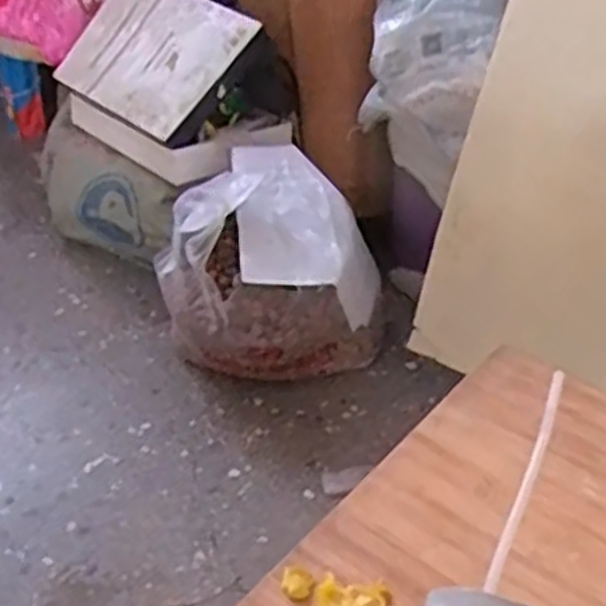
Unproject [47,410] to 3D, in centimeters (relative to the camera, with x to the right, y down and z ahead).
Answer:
(-37.6, 15.9, 127.2)

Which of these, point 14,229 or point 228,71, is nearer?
point 228,71

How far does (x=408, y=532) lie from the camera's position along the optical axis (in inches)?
21.67

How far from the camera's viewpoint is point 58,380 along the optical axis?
132.8 cm

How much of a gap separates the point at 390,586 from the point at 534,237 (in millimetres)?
763

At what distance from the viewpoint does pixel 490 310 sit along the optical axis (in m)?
1.211

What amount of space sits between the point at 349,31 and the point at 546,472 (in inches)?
41.09

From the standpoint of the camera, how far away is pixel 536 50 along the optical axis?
3.818ft

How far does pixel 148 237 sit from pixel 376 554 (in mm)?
1014

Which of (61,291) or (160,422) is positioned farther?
(61,291)

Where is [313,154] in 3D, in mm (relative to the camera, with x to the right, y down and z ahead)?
(17, -253, 1507)

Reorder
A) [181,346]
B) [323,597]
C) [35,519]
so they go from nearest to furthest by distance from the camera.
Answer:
[323,597] → [35,519] → [181,346]

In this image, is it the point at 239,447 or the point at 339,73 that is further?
the point at 339,73

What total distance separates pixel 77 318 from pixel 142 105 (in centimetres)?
36.5

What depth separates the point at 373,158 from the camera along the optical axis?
1.444 meters

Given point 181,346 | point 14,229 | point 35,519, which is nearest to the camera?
point 35,519

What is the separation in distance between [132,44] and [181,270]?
0.520 m

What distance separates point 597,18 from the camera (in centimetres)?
114.4

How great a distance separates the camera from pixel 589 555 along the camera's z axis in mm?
538

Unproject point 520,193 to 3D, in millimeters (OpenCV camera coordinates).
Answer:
(294, -147, 1182)

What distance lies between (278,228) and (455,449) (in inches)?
26.22

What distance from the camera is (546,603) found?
0.499 metres

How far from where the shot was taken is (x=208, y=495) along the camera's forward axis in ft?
3.664
